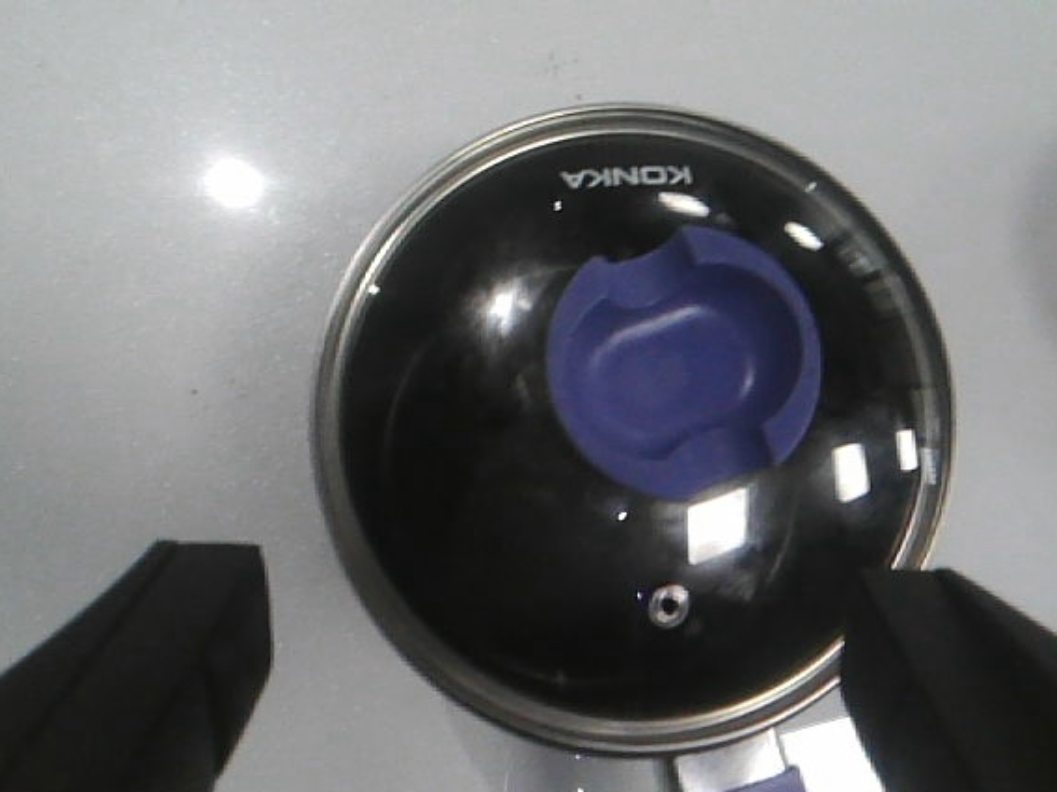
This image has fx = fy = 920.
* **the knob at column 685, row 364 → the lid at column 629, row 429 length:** 0.8 in
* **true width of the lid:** 5.9 in
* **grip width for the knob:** 2.4 in
